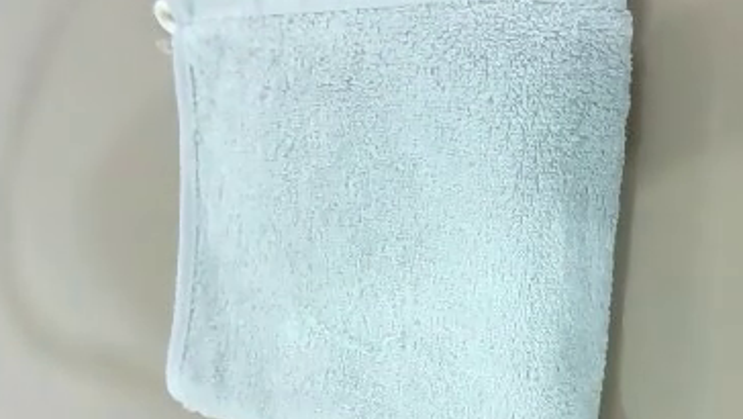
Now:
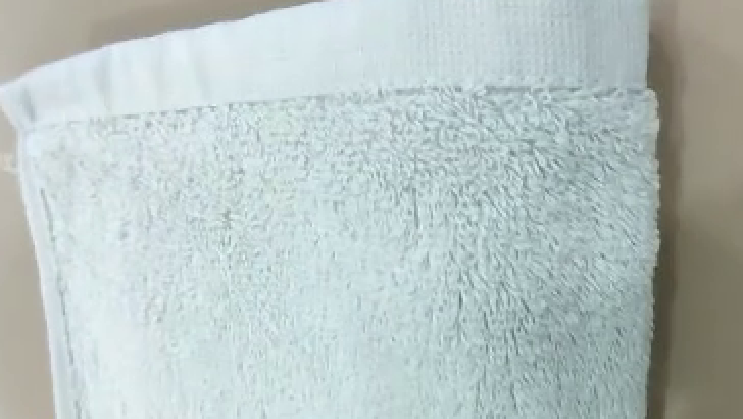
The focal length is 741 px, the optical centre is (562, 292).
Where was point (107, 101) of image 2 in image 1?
[258, 4]
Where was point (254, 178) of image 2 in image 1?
[372, 57]
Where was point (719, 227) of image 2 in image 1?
[671, 99]
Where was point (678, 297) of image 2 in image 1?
[644, 143]
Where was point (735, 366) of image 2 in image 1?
[679, 189]
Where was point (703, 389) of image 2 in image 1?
[658, 204]
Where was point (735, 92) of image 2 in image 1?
[684, 17]
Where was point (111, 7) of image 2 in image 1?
out of view
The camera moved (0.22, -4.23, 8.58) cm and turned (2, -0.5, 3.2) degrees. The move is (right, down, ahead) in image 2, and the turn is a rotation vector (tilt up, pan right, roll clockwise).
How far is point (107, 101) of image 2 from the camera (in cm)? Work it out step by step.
Same point in image 1: (258, 4)
Lens distortion: too large to triangulate
Estimated depth ~ 15.8 cm
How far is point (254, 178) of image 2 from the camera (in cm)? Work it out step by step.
Same point in image 1: (372, 57)
Lens distortion: too large to triangulate
Estimated depth ~ 14.9 cm
